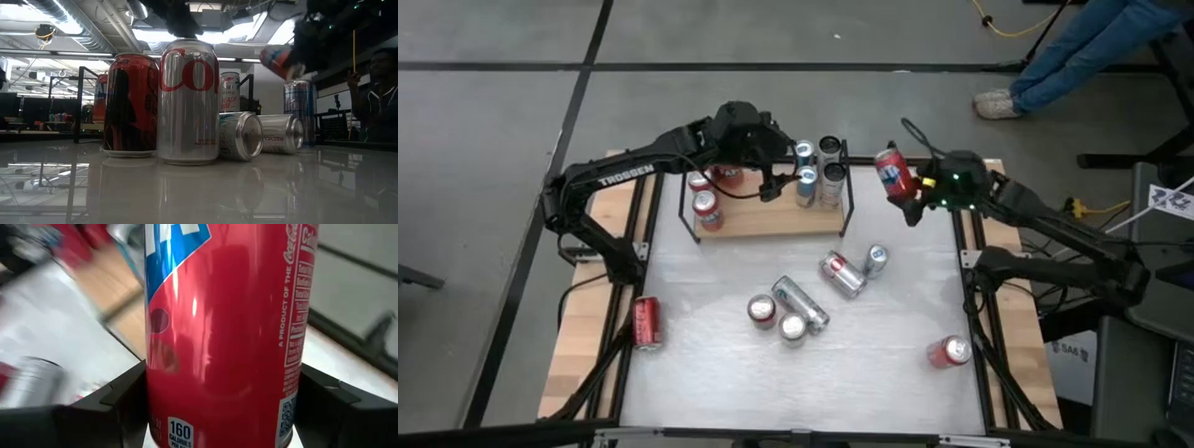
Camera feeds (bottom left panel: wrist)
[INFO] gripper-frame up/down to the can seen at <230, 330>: 3.5 cm up
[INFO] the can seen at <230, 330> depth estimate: 6.4 cm
